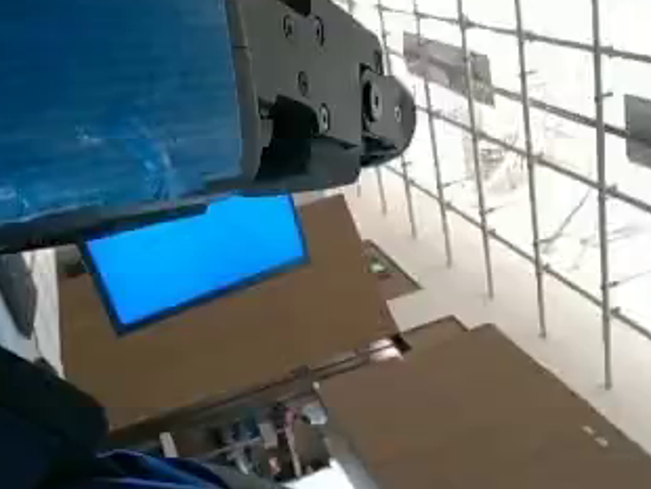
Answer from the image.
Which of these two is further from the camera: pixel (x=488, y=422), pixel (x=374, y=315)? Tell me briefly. Pixel (x=374, y=315) is the more distant one.
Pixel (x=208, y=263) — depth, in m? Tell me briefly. About 1.27 metres.
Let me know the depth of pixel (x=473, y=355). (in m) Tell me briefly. That's 3.05 metres.
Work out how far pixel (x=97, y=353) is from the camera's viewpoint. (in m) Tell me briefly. 3.44 metres from the camera.
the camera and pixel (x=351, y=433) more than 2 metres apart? Yep
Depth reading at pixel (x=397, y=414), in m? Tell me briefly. The depth is 2.82 metres.
